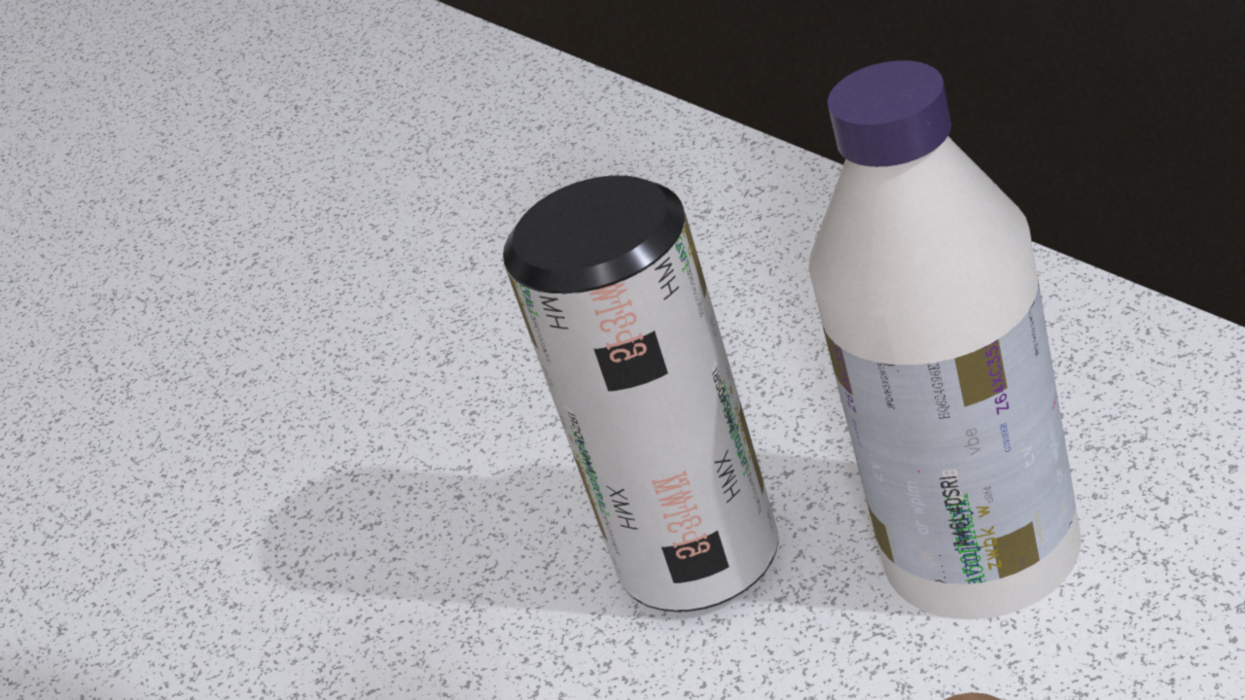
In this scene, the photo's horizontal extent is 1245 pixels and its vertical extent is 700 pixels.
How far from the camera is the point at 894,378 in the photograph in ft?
1.769

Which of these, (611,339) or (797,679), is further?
(797,679)

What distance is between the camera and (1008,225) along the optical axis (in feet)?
1.741

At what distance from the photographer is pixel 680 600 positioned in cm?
61.6

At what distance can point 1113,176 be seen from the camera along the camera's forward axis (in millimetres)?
839

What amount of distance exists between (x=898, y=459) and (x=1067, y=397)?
0.120m

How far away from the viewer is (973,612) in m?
0.589

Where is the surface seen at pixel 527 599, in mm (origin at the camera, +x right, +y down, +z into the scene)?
(-31, 80, 648)

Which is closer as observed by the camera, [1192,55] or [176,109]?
[1192,55]

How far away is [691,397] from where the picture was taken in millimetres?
574

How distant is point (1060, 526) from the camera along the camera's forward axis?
583 millimetres

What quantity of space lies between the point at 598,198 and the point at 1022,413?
5.23 inches

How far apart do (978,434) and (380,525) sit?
0.237m

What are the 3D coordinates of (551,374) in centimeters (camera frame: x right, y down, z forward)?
(-2.0, 0.7, 57.6)

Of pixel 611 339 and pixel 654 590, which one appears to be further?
pixel 654 590

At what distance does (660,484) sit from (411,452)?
0.163m

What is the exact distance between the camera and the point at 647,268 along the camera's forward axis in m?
0.546

